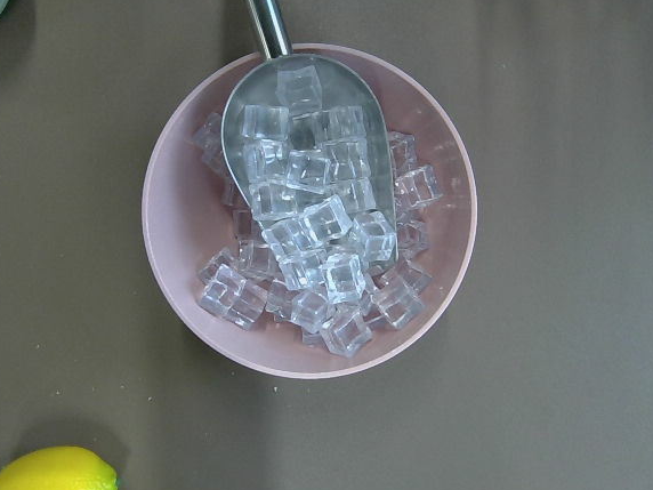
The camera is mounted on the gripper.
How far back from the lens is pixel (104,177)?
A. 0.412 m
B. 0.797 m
A.
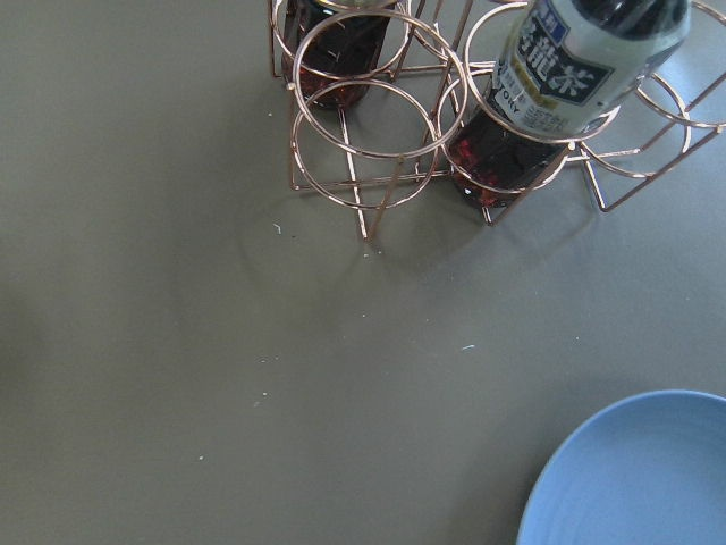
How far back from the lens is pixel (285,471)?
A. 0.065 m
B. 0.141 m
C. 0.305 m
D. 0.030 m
C.
